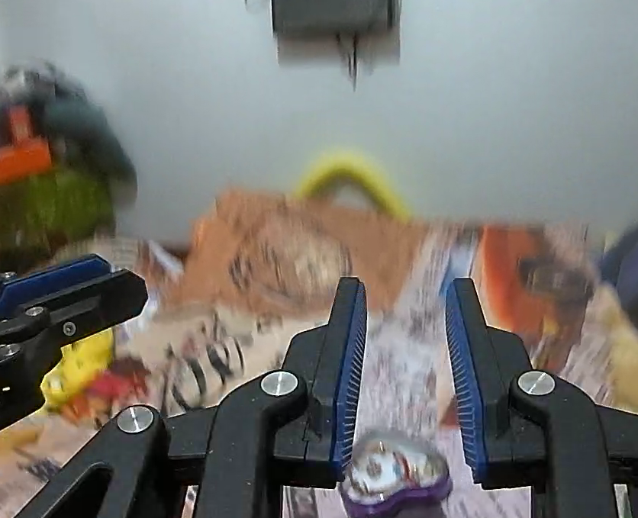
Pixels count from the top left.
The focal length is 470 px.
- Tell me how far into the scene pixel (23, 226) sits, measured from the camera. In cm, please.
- ~154.0 cm
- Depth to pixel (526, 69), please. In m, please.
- ~1.290 m
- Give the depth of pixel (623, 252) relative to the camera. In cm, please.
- ~132.7 cm
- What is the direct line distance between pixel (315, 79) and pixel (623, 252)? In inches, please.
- ~47.0 in
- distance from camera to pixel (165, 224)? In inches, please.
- ~74.9 in
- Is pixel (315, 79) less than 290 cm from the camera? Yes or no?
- yes
